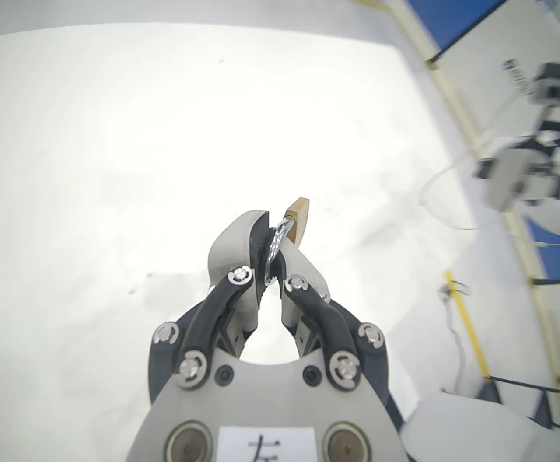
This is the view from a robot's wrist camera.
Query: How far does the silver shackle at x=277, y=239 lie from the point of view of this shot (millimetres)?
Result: 119 mm
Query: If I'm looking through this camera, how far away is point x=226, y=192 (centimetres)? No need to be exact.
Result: 28 cm
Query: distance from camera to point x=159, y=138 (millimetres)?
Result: 259 mm
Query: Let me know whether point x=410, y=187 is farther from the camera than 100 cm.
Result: Nope
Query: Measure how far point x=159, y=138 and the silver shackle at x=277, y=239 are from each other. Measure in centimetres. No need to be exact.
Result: 24 cm
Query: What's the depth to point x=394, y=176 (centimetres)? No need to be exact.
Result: 44 cm
